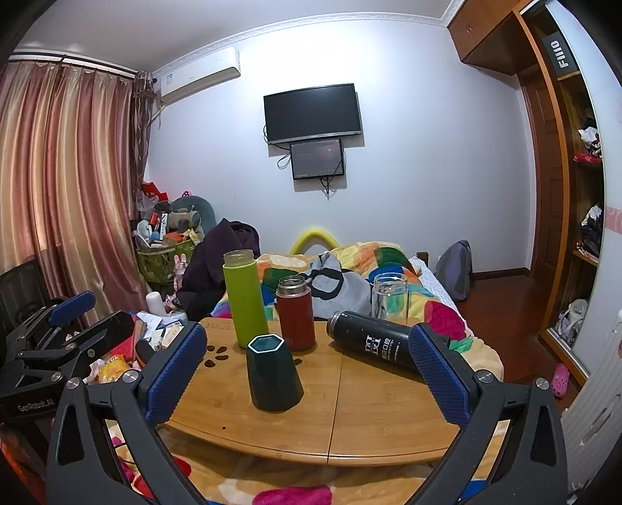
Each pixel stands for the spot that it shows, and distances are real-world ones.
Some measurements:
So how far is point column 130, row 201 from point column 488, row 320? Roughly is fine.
3.2 m

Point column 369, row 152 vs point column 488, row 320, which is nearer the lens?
Point column 488, row 320

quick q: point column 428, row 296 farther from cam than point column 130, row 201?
No

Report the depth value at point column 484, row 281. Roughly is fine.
1.8 m

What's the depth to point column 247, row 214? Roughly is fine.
2.0 m

